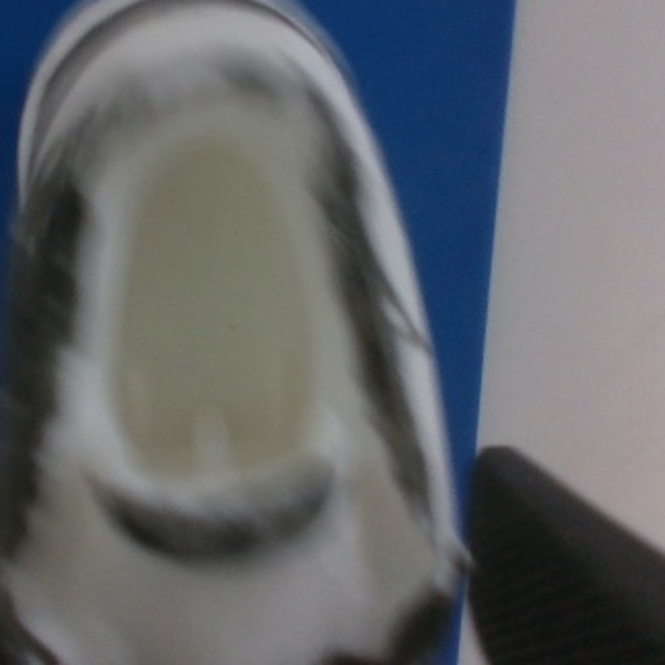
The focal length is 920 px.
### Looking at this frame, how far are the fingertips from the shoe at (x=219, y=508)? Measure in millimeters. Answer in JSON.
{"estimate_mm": 26}

